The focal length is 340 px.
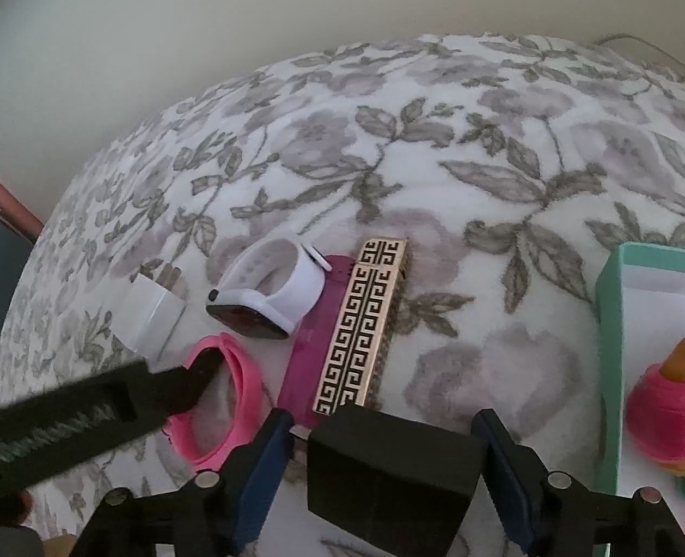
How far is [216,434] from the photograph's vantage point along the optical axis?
147 millimetres

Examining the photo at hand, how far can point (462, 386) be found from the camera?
0.398 ft

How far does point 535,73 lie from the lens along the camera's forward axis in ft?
0.68

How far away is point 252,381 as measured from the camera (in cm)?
14.4

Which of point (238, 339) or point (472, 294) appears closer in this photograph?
point (472, 294)

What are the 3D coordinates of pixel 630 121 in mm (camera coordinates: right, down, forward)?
(202, -127, 156)

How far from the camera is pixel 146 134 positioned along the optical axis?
1.439ft

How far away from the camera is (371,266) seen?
14.5 centimetres

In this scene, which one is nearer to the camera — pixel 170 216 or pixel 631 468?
pixel 631 468

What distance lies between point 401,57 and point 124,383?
1.102 ft

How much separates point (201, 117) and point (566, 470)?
47.0cm

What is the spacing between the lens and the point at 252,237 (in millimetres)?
203

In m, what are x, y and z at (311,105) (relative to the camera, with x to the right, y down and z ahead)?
(-0.031, -0.154, 0.269)

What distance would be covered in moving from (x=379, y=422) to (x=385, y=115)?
0.690 ft

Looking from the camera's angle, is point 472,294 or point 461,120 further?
point 461,120

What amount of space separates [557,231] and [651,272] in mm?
51

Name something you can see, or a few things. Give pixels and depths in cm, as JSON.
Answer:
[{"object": "teal tray", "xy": [611, 322], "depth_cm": 9.4}, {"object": "black box", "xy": [396, 491], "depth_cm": 7.3}]

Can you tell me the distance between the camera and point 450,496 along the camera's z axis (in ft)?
0.22
